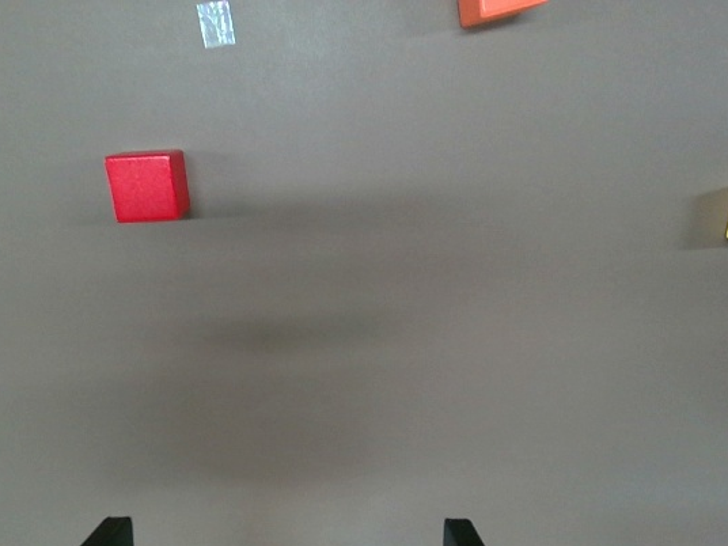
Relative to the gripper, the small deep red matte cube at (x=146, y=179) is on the left.
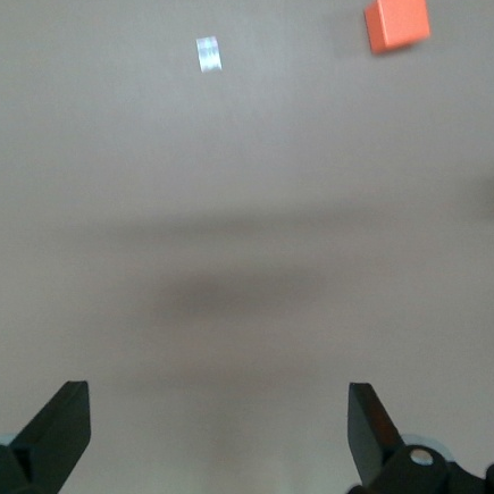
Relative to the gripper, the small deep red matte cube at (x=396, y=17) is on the right.
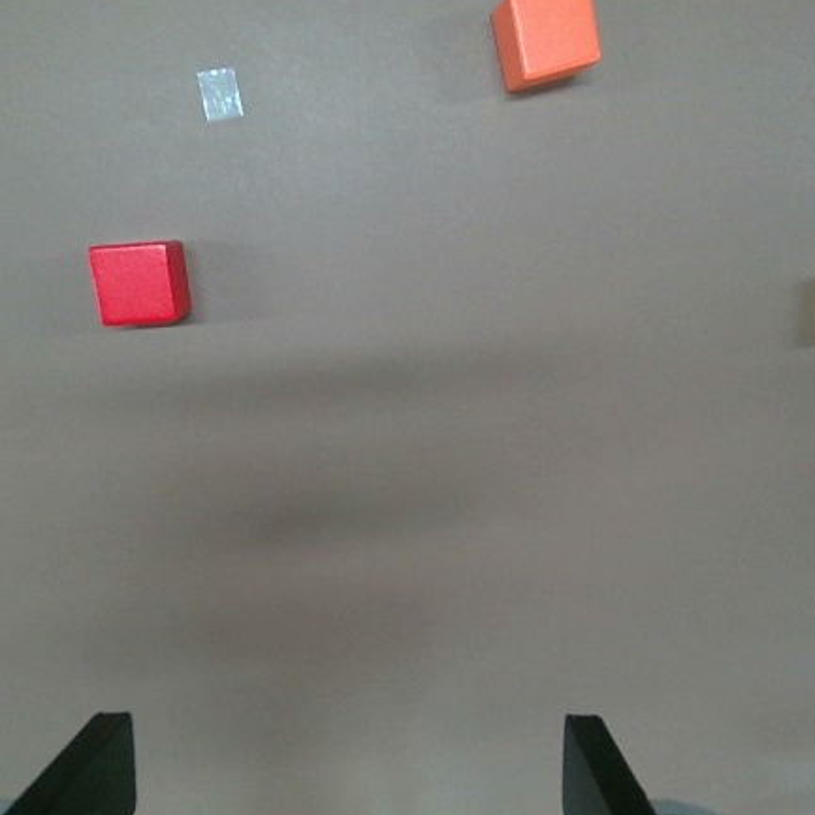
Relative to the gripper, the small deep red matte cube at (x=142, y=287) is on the left.
